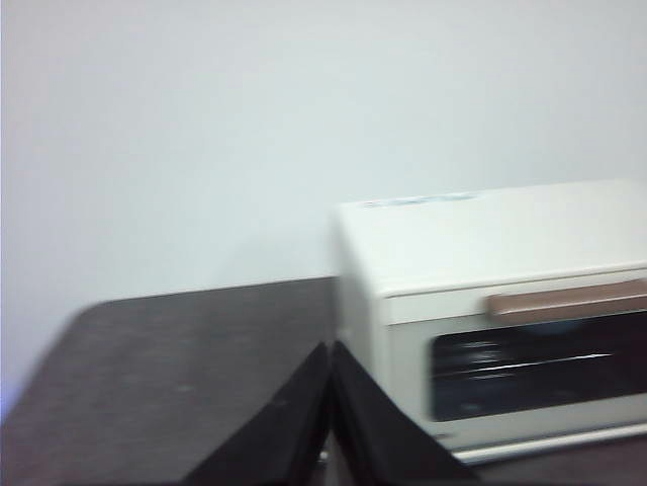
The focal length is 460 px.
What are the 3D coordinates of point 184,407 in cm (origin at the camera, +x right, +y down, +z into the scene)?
(-16.6, 18.6, 52.3)

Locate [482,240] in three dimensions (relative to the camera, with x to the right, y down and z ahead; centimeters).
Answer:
(13.3, -0.3, 40.2)

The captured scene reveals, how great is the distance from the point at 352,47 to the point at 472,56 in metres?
0.179

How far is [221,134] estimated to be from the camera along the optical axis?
26.76 inches

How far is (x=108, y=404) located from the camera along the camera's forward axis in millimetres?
534

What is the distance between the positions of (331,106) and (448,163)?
8.26 inches

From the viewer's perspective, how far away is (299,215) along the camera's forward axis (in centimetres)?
74.3

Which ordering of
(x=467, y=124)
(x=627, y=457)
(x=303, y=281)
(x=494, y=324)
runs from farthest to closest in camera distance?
1. (x=303, y=281)
2. (x=467, y=124)
3. (x=627, y=457)
4. (x=494, y=324)

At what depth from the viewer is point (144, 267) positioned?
0.741 meters

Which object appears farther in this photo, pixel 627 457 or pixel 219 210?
pixel 219 210

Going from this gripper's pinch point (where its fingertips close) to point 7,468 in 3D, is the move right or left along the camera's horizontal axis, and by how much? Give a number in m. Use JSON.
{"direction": "left", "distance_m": 0.323}

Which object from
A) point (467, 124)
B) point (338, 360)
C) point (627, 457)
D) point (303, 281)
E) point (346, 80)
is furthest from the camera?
point (303, 281)

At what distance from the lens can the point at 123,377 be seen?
0.578 meters

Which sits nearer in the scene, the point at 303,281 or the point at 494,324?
the point at 494,324

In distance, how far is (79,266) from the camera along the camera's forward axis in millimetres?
725

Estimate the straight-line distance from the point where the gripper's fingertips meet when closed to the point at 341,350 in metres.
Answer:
0.011

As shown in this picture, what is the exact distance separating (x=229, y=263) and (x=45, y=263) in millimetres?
278

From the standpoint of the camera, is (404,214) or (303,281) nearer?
(404,214)

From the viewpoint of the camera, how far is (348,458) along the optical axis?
0.088m

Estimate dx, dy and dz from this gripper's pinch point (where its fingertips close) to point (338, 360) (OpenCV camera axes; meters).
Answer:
(0.001, -0.002, -0.016)

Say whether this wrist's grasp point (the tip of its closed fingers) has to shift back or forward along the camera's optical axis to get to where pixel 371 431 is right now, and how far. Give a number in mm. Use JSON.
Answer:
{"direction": "back", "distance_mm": 47}

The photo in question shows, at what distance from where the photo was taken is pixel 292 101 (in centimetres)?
67.4

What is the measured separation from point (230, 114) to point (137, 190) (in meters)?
0.182

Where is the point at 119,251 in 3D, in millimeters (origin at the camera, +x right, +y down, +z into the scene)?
(-332, 12, 725)

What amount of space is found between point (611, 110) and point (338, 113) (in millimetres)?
440

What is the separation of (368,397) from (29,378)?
645 millimetres

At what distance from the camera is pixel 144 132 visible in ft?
2.183
